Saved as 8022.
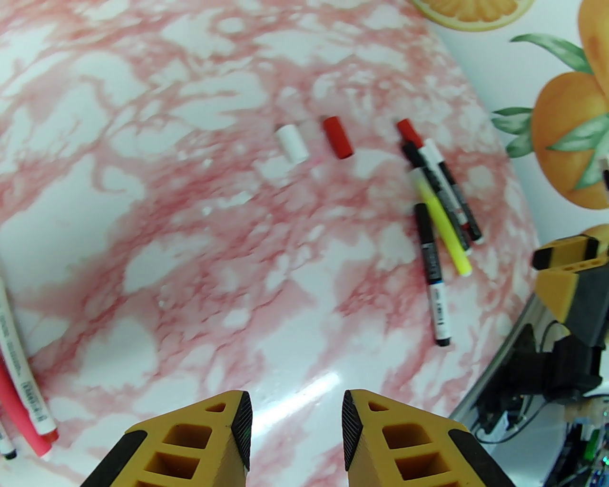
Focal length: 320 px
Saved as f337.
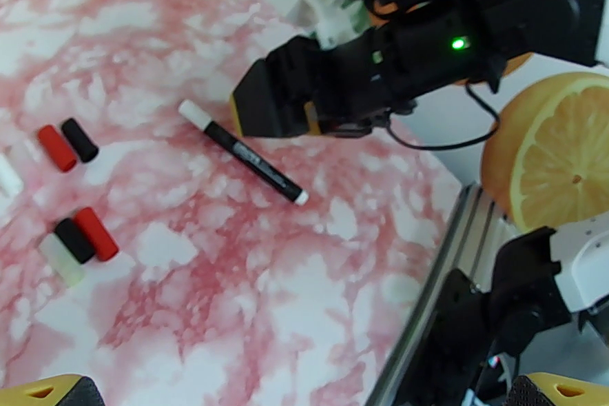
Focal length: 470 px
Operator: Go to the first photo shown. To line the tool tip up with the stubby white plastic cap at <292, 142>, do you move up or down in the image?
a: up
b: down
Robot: a
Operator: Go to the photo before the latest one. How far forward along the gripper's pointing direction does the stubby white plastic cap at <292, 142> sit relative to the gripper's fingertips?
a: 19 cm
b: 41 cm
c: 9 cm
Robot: a
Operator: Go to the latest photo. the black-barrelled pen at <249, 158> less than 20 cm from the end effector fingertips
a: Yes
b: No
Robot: b
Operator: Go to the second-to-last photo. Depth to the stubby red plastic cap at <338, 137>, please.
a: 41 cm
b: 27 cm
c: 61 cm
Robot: b
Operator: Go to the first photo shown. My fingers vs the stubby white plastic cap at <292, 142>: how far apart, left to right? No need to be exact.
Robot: Right by 1 cm
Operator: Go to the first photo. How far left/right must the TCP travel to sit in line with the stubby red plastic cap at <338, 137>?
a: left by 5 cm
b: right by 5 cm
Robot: b
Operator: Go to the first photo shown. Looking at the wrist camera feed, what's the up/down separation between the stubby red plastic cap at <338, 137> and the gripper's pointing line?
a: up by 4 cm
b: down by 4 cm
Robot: a
